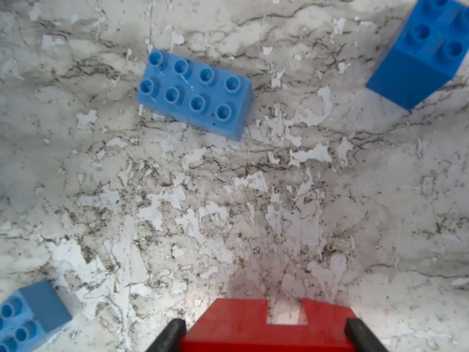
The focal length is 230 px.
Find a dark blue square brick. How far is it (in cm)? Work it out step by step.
Position in the image: (430, 43)
Edge pixels: (396, 32), (458, 67)
Size in pixels = √((458 − 396)² + (67 − 32)²) = 71 px
Real size ≈ 3.3 cm
Distance from the camera = focal length × real size ÷ size in pixels = 230 × 3.3 ÷ 71 = 10.7 cm
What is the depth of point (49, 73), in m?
0.166
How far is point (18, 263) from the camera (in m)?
0.165
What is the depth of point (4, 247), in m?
0.166
